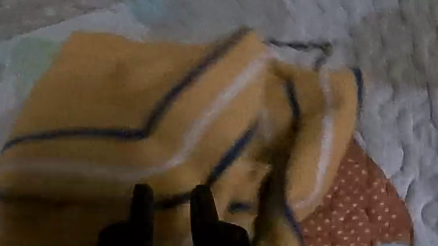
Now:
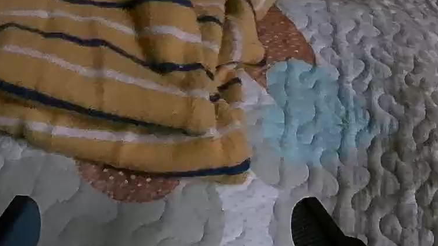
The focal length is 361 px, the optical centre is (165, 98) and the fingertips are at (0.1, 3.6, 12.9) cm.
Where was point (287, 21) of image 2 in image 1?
[370, 168]
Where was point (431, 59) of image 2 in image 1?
out of view
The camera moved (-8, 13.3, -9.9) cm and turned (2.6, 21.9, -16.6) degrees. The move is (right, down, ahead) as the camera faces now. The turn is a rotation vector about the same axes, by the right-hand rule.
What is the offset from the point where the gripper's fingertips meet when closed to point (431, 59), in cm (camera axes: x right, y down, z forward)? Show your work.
Match in image 1: out of view, so can't triangulate
Estimated depth ≈ 24.1 cm
Right of the camera ≈ 22.4 cm
Down from the camera ≈ -3.3 cm
From the fingertips = (right, down, depth) − fingertips = (22.4, -3.3, 24.1) − (0.1, 3.6, 12.9) = (22.3, -6.9, 11.2) cm
Would closing now pinch that exact spot? no
